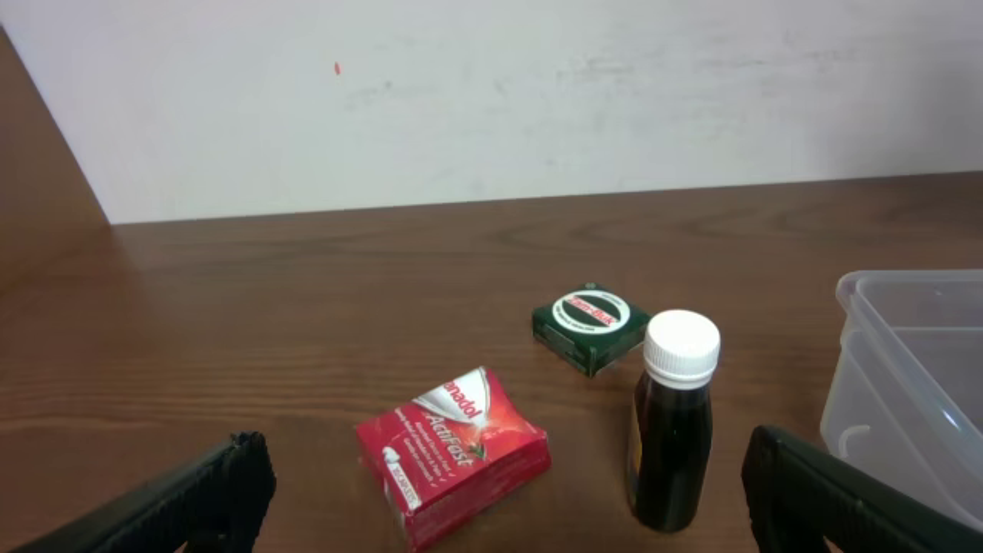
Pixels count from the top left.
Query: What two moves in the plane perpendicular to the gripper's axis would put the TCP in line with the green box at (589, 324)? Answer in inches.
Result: 2.6 in right, then 4.5 in down
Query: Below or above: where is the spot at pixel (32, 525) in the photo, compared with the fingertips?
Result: Below
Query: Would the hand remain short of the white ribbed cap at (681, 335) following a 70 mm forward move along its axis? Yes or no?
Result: Yes
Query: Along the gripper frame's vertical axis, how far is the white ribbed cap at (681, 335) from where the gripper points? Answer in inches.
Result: 1.6 in down
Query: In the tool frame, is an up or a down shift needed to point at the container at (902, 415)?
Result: Down
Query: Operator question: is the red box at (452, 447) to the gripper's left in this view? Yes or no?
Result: Yes
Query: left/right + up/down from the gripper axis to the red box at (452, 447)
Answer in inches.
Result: 0.9 in left, then 4.9 in down
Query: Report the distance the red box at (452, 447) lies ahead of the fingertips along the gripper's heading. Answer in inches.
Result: 4.9 in
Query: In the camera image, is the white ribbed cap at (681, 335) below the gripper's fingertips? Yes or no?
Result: No
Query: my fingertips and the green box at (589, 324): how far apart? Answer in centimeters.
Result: 27.0 cm
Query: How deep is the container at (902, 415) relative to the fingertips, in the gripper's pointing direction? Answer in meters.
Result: 0.088 m
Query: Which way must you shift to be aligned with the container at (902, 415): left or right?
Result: Right
